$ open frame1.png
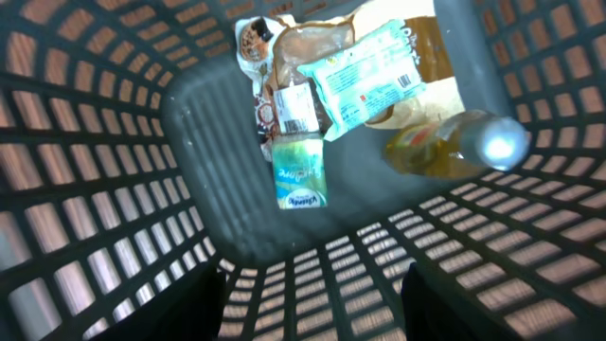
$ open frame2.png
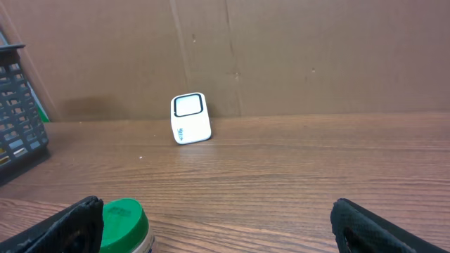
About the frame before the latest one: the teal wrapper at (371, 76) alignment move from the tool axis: right 2.6 inches, up 1.0 inches
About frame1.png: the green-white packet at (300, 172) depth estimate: 12.0 inches
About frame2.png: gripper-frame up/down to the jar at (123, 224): down 4.7 inches
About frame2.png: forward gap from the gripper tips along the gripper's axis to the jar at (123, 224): 3.9 inches
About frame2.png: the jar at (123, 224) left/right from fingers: left 4.1 inches
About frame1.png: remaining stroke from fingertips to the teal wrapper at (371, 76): 9.2 inches
